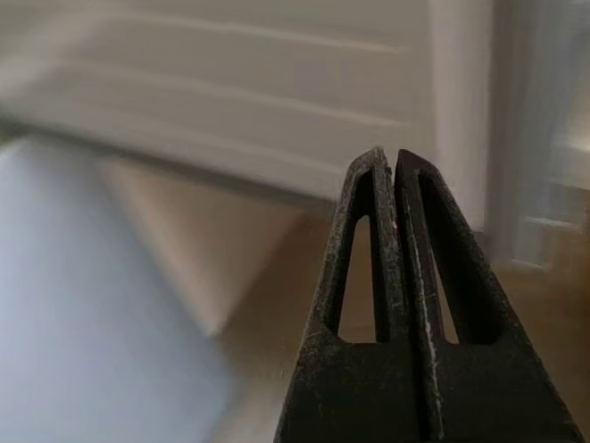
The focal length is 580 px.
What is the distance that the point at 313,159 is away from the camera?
0.440 meters

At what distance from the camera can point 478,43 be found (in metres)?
0.293

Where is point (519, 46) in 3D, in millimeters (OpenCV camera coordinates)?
(115, -89, 282)

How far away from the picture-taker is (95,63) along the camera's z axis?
1.587 feet

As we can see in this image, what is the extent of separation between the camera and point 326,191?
0.460 meters

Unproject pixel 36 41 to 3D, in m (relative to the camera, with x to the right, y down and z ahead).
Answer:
(-0.218, -0.153, 0.501)

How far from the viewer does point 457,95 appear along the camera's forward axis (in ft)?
1.074

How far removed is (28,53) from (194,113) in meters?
0.172

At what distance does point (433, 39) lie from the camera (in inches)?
12.11

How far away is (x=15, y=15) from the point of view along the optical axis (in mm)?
483

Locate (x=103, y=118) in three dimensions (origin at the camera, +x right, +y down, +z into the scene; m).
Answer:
(-0.176, -0.097, 0.547)

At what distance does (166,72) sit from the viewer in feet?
1.470

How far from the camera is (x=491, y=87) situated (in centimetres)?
31.1
